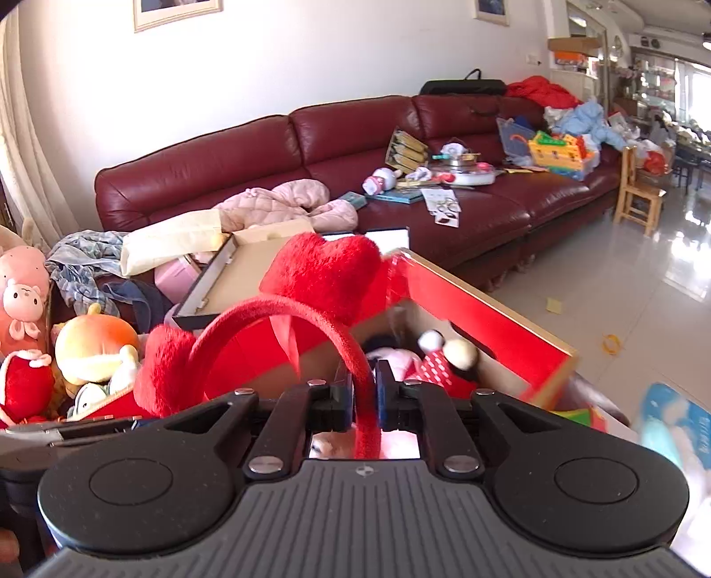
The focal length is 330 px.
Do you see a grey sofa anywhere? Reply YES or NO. NO
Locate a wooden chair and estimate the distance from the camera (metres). column 640, row 195, 1.79 meters
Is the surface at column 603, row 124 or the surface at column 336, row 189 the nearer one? the surface at column 336, row 189
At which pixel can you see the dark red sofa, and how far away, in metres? column 356, row 133, 1.51 meters
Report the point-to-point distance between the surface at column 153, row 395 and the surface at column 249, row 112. roughly 1.61 meters
